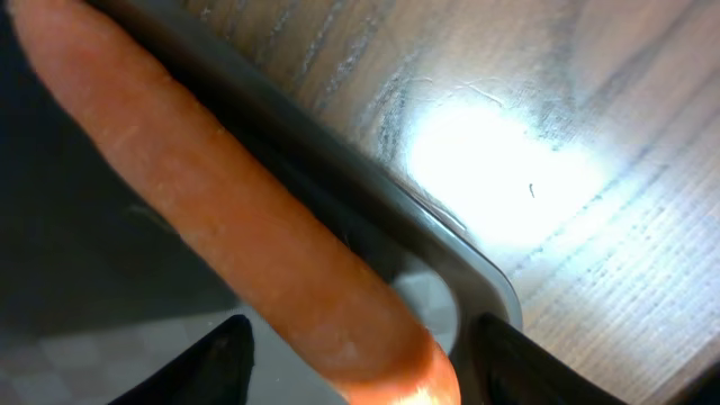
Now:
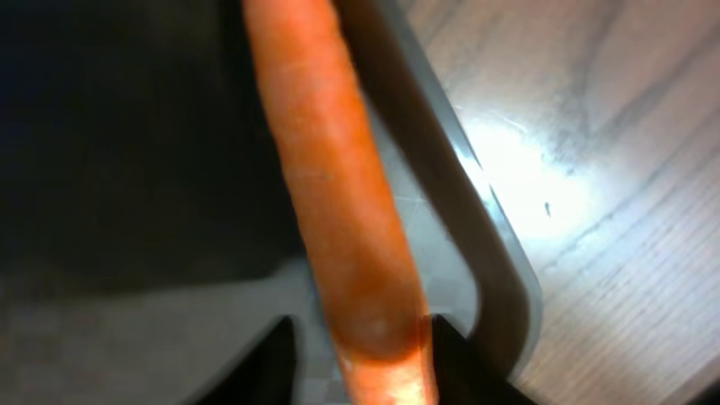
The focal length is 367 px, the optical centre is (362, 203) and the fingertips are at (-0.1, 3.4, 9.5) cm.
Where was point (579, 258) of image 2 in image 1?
[567, 243]
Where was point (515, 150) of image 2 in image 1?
[496, 126]
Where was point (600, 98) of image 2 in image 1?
[585, 65]
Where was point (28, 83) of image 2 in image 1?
out of view
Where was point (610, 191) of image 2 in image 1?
[597, 170]
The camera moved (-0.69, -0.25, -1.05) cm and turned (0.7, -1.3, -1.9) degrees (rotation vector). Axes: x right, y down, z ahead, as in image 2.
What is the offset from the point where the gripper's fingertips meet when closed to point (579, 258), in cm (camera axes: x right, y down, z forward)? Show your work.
In image 1: (567, 243)
Lens distortion: small
Corrected for the turn = (567, 243) rotated by (-0.7, 1.3, 1.9) degrees = (577, 255)
Disparity in y = 255 - 258 = -3 px, too small to triangulate
Depth by eye ≈ 12.6 cm
Right of the camera = (x - centre x) · depth / focal length = (579 - 362) · 12.6 / 367 = 7.5 cm
Down from the camera = (y - centre y) · depth / focal length = (258 - 203) · 12.6 / 367 = 1.9 cm
Offset = (right, down, depth) - fingertips = (7.5, 1.9, 12.6) - (-0.1, 3.4, 9.5) = (7.6, -1.5, 3.1) cm
Between the fingers? no
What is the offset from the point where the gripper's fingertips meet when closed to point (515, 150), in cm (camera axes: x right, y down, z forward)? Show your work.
In image 1: (496, 126)
Lens distortion: small
Corrected for the turn = (496, 126) rotated by (-0.7, 1.3, 1.9) degrees = (508, 135)
Disparity in y = 135 - 150 = -15 px
Pixels from centre = 135 - 203 = -68 px
Depth = (focal length · move down - pixels from centre · move ahead) / disparity = (367 · (-0.25) - (-68) · (-1.05)) / (-15) = (-91.75 - 71.4) / (-15) = -163.15 / (-15) = 10.9 cm
Right of the camera = (x - centre x) · depth / focal length = (515 - 362) · 10.9 / 367 = 4.5 cm
Down from the camera = (y - centre y) · depth / focal length = (150 - 203) · 10.9 / 367 = -1.6 cm
Offset = (right, down, depth) - fingertips = (4.5, -1.6, 10.9) - (-0.1, 3.4, 9.5) = (4.6, -5.0, 1.4) cm
Between the fingers? no
